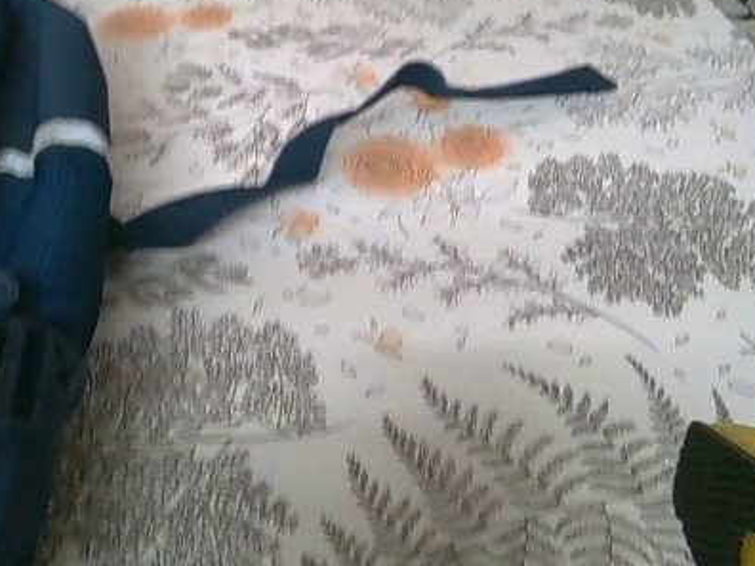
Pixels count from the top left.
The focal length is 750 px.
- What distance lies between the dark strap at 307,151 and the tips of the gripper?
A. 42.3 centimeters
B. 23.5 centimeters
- B
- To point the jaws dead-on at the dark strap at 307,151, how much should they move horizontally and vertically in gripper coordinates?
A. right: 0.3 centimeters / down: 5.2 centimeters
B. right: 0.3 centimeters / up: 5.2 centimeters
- A
